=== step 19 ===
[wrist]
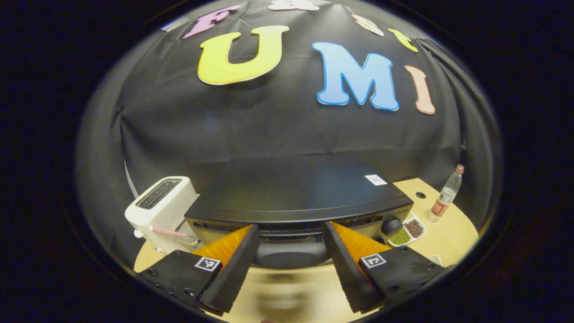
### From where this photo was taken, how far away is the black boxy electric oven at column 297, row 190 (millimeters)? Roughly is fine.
207 mm.

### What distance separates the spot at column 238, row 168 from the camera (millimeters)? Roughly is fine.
297 mm.

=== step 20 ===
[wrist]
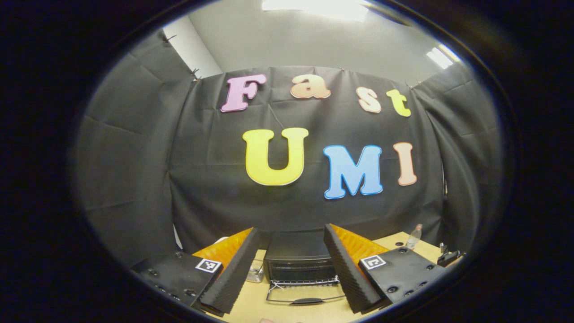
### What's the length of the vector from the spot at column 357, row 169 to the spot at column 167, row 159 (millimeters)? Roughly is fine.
1100 mm.

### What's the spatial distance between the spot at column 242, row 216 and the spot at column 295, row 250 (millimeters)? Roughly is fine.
369 mm.

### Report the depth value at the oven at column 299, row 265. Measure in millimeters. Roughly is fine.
442 mm.

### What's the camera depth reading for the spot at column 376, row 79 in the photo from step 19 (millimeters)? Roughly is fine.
355 mm.

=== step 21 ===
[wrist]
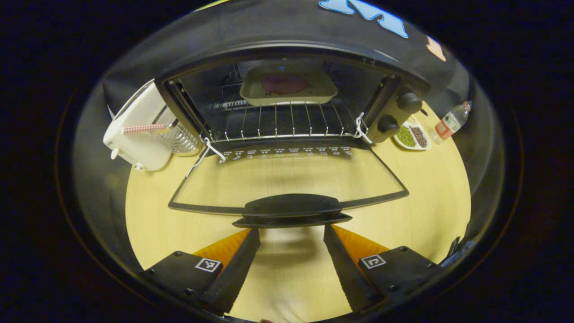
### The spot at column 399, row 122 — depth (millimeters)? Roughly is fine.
159 mm.

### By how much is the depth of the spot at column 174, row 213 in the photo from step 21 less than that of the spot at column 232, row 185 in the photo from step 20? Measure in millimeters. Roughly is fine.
514 mm.

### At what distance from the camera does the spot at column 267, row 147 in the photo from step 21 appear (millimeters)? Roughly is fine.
232 mm.

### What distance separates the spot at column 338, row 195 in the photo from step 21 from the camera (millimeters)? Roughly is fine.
195 mm.

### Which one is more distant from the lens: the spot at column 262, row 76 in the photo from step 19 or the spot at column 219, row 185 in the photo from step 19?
The spot at column 262, row 76 in the photo from step 19.

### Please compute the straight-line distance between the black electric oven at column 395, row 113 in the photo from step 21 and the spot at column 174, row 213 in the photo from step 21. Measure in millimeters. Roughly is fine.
401 mm.

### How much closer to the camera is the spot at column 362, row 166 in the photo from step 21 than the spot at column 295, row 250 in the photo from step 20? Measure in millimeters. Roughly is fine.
206 mm.

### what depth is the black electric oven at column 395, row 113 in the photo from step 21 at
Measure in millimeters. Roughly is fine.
148 mm.

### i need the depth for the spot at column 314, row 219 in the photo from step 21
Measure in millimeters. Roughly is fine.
111 mm.

